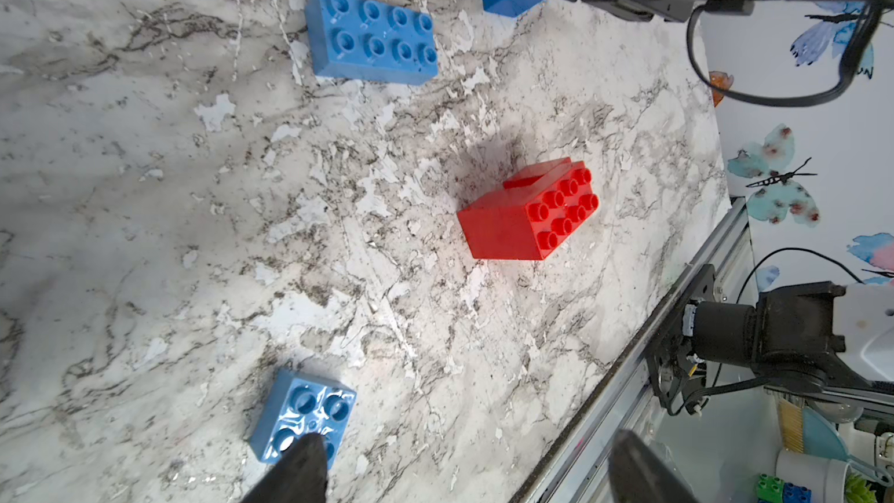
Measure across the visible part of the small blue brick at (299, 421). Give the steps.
True size: about 3.6 cm
Edges: (264, 409), (342, 437)
Apparent size = sqrt((342 - 264)^2 + (437 - 409)^2) = 83 px
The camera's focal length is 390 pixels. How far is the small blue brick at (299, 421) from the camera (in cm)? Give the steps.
Distance = focal length * true size / apparent size = 390 * 3.6 / 83 = 16.9 cm
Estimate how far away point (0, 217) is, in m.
0.126
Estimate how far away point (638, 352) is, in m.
0.385
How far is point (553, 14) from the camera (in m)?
0.321
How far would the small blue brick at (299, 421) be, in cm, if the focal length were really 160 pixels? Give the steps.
Distance = focal length * true size / apparent size = 160 * 3.6 / 83 = 6.9 cm
